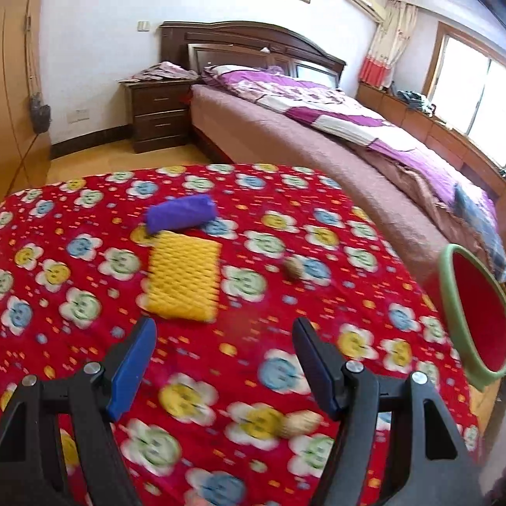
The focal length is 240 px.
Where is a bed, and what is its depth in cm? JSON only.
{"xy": [305, 132], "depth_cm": 86.4}
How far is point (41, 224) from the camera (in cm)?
22.7
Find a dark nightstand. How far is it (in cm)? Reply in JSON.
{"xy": [159, 113], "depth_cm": 134.8}
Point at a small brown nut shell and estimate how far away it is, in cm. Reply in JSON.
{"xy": [292, 267], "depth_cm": 21.9}
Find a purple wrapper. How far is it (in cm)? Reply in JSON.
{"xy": [180, 213], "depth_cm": 23.4}
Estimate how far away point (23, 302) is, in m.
0.162
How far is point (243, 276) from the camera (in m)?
0.216
